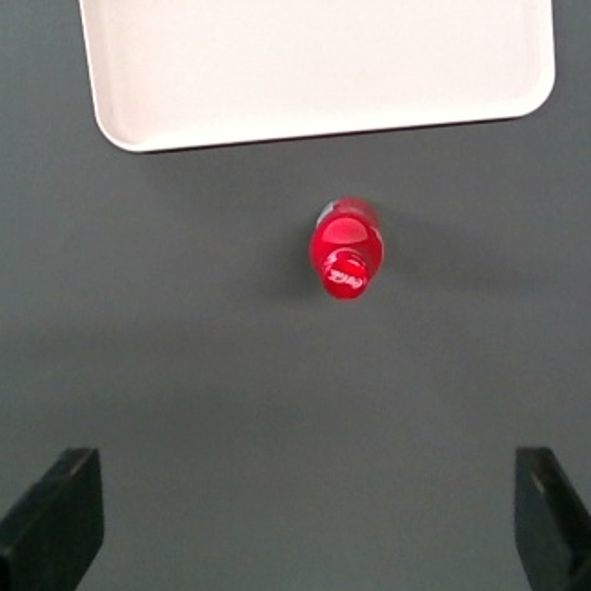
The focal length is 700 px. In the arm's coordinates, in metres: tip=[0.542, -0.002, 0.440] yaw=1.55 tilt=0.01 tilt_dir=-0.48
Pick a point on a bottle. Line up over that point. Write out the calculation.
Bottle: at (346, 250)
Where the gripper would land: (335, 229)
Gap right in the image ≈ 0.007 m
Gap up in the image ≈ -0.010 m
Image right, in the arm's axes = (cos(yaw), sin(yaw)) = (cos(1.55), sin(1.55)) = (0.021, 1.000)
Image up, in the arm's axes = (-sin(yaw), cos(yaw)) = (-1.000, 0.021)
Move = gap right · image right + gap up · image up = 0.007 · (0.021, 1.000) + (-0.010) · (-1.000, 0.021) = (0.010, 0.007) m
New position = tip + move = (0.542, -0.002) + (0.010, 0.007) = (0.552, 0.005) m
Length of the move = √(0.010² + 0.007²) = 0.012 m
Already lined up (within 0.02 m)? 0.012 < 0.02, so yes
